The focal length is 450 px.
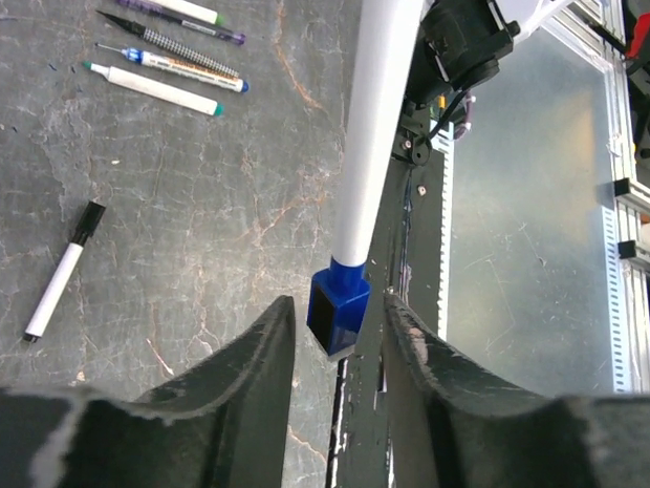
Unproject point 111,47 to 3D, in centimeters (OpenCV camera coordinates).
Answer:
(-17.5, -16.2, 37.9)

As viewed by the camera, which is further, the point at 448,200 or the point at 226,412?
the point at 448,200

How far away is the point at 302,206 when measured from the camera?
17.31 inches

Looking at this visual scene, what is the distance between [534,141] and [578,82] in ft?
0.697

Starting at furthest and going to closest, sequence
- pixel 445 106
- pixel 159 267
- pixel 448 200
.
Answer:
pixel 445 106
pixel 448 200
pixel 159 267

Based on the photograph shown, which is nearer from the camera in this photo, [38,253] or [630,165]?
[38,253]

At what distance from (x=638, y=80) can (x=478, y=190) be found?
2.703m

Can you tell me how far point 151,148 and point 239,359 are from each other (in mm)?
329

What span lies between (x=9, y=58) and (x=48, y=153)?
76 mm

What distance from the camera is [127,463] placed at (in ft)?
0.137

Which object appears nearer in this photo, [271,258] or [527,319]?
[271,258]

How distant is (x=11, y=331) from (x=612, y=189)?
844 mm

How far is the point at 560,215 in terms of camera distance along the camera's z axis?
656 millimetres

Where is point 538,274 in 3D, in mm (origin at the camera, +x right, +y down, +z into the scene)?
(290, 41, 603)

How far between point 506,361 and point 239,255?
1.149 feet

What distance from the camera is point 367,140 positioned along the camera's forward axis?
9.0cm

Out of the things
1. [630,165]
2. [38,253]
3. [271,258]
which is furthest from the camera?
[630,165]

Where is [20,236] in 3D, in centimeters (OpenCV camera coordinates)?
(-21.1, -0.5, 32.1)

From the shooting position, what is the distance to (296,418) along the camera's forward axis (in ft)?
1.290

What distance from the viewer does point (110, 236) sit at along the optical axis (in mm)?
349

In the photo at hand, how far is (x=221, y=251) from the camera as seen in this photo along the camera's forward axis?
1.283 ft

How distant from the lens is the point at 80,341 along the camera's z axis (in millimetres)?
326

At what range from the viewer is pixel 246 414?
0.074 meters
